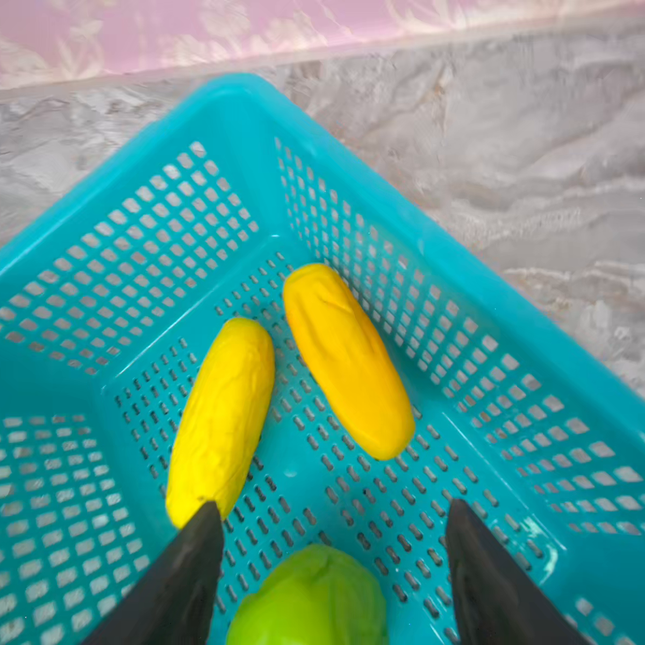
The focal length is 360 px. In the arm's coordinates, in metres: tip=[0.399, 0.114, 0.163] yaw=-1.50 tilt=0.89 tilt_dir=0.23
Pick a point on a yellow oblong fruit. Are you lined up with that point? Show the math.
Yellow oblong fruit: pixel (340, 343)
Where the gripper would land if lowered straight down: (374, 503)
Gap right in the picture ≈ -0.013 m
Gap up in the picture ≈ 0.084 m
Picture right, in the arm's axes = (cos(yaw), sin(yaw)) = (cos(-1.50), sin(-1.50)) = (0.071, -0.997)
Picture up, in the arm's axes = (-sin(yaw), cos(yaw)) = (0.997, 0.071)
Move = gap right × picture right + gap up × picture up = -0.013 × (0.071, -0.997) + 0.084 × (0.997, 0.071) = (0.083, 0.019) m
New position = tip + move = (0.399, 0.114) + (0.083, 0.019) = (0.482, 0.133) m
Length of the move = √(0.083² + 0.019²) = 0.085 m
Lined up (within 0.02 m)? 0.085 ≥ 0.02, so no
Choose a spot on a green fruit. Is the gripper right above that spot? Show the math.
Green fruit: pixel (319, 603)
Where the gripper would land if lowered straight down: (374, 503)
Gap right in the picture ≈ -0.024 m
Gap up in the picture ≈ -0.037 m
Picture right, in the arm's axes = (cos(yaw), sin(yaw)) = (cos(-1.50), sin(-1.50)) = (0.071, -0.997)
Picture up, in the arm's axes = (-sin(yaw), cos(yaw)) = (0.997, 0.071)
Move = gap right × picture right + gap up × picture up = -0.024 × (0.071, -0.997) + (-0.037) × (0.997, 0.071) = (-0.039, 0.021) m
New position = tip + move = (0.399, 0.114) + (-0.039, 0.021) = (0.360, 0.135) m
Length of the move = √((-0.039)² + 0.021²) = 0.044 m
Lined up (within 0.02 m)? 0.044 ≥ 0.02, so no
